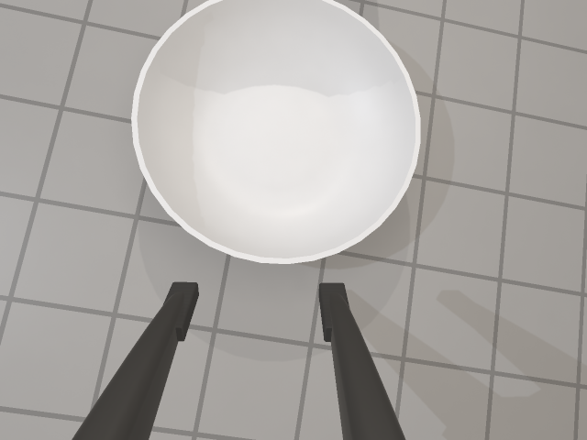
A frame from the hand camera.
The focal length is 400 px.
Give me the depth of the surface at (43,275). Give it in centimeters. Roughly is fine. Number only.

23

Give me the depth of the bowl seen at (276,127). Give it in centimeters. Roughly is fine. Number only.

25

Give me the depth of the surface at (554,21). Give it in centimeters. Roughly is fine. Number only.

29

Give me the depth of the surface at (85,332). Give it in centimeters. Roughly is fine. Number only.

23

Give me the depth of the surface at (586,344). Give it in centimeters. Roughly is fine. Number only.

26

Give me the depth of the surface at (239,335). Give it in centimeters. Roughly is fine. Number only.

24

